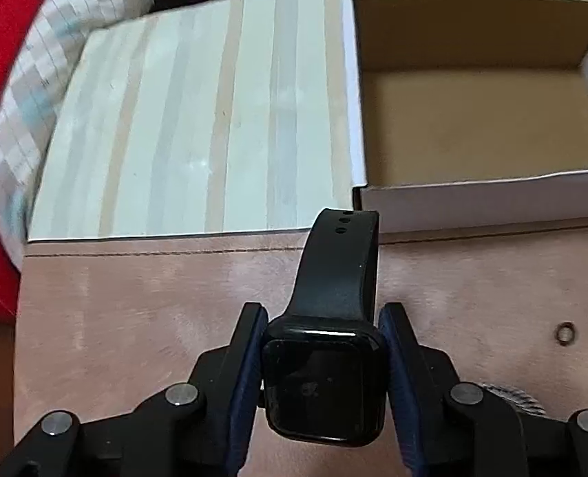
Compared with the black smartwatch at pixel column 323, row 384, the point at column 515, row 171 is farther from the lens by 12.6 centimeters.
Compared with the open white cardboard box at pixel column 498, row 195, the point at column 294, row 69 is farther from the lens by 10.5 centimeters.
Compared with the pink mat at pixel column 153, row 329, the point at column 298, row 29 is farther from the lens by 4.6 centimeters.
